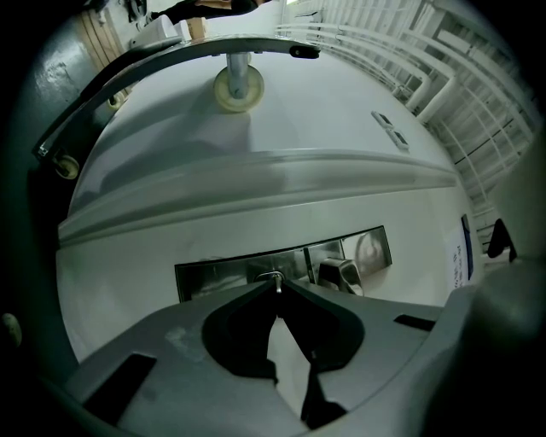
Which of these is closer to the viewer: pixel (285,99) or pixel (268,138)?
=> pixel (268,138)
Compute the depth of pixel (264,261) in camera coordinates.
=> around 14.7 cm
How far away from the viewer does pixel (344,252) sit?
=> around 15.8 cm
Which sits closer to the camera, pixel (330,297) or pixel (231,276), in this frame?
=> pixel (330,297)
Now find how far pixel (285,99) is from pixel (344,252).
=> around 44.1 cm
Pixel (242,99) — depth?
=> around 24.5 cm
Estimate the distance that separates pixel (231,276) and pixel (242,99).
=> around 37.2 cm
